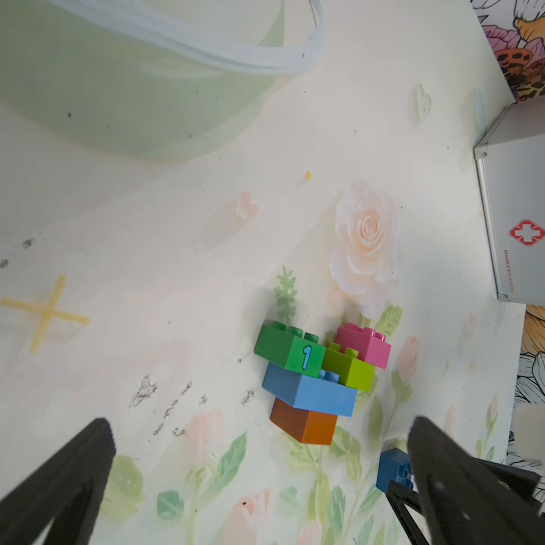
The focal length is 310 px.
**Question:** Closer to the TCP: the green brick @ column 285, row 349 or the pink brick @ column 363, row 344?
a: the green brick
b: the pink brick
**Answer:** a: the green brick

**Question:** Left/right offset of the light blue bar with respect to the end effector?
a: right 2.9 centimetres
b: left 2.9 centimetres
**Answer:** a: right 2.9 centimetres

**Question:** Is the light blue bar still farther away than 3 centimetres along the line the tool tip is pointing?
a: Yes
b: No
**Answer:** a: Yes

